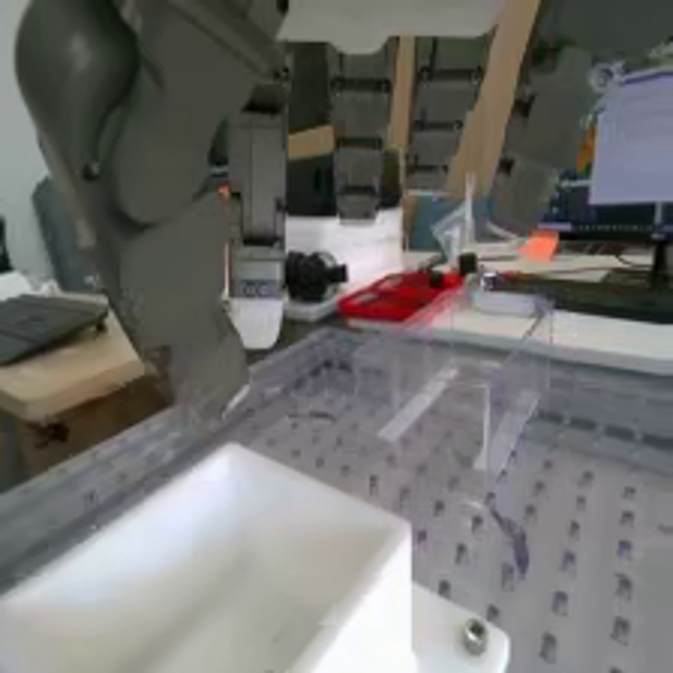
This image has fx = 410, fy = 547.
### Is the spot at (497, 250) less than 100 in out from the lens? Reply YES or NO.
YES

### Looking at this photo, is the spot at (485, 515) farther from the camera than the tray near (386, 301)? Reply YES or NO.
NO

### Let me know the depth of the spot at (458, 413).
28.7 cm

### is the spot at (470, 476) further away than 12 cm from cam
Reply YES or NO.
YES

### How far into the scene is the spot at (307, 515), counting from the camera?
17.6 cm

